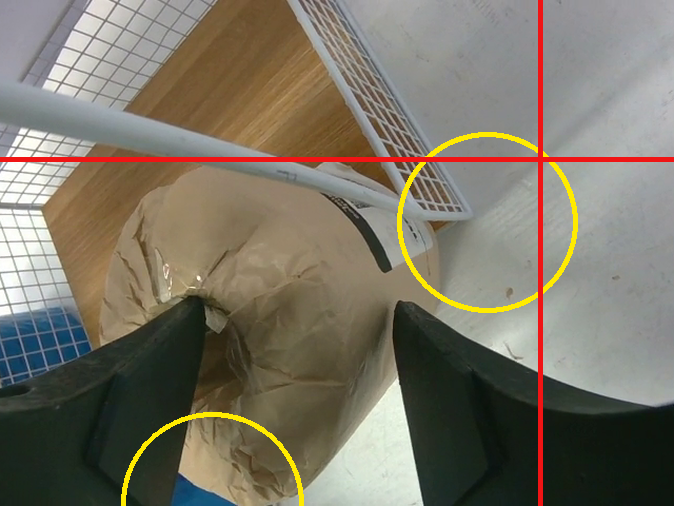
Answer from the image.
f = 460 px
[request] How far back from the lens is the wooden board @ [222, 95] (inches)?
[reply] 10.8 in
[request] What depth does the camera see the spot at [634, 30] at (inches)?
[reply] 7.5 in
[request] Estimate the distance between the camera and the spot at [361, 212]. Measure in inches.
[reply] 5.9 in
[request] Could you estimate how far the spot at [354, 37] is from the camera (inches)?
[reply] 9.2 in
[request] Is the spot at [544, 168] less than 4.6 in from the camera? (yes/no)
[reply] no
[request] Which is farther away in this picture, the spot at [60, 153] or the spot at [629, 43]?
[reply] the spot at [60, 153]
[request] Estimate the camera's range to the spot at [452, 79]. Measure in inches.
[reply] 8.8 in
